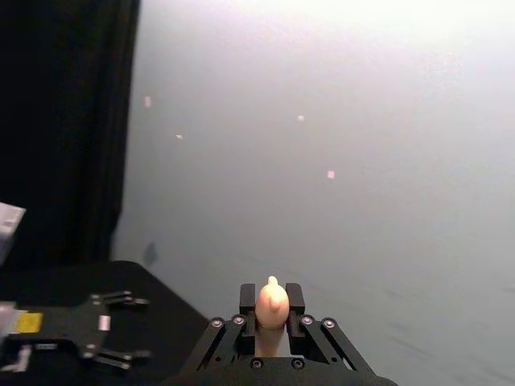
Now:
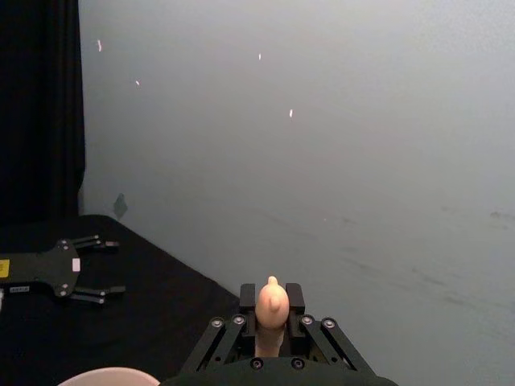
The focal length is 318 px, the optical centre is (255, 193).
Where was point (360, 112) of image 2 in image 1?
[405, 178]
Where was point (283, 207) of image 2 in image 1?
[319, 271]
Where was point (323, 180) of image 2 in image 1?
[363, 246]
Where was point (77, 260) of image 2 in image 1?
[106, 317]
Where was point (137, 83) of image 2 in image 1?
[178, 136]
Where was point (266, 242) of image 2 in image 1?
hidden
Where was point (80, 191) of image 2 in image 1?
[113, 236]
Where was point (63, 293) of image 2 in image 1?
[88, 354]
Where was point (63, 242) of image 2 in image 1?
[95, 296]
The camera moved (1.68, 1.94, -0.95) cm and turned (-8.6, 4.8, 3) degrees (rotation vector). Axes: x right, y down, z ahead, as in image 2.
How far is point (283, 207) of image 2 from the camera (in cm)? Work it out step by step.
In image 1: (319, 271)
Lens distortion: small
Corrected for the turn = (319, 271) rotated by (8.6, -4.8, -3) degrees = (293, 219)
Disparity in y = 219 - 207 = 12 px
Pixels from centre = 219 - 193 = 26 px
Depth = (focal length * move down - pixels from centre * move ahead) / disparity = (318 * 1.94 - 26 * (-0.95)) / 12 = (616.92 - (-24.7)) / 12 = 641.62 / 12 = 53.5 cm
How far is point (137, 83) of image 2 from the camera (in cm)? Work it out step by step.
In image 1: (178, 136)
Lens distortion: small
Corrected for the turn = (178, 136) rotated by (8.6, -4.8, -3) degrees = (141, 88)
Disparity in y = 88 - 83 = 5 px, too small to triangulate
Depth by eye ~ 74.5 cm
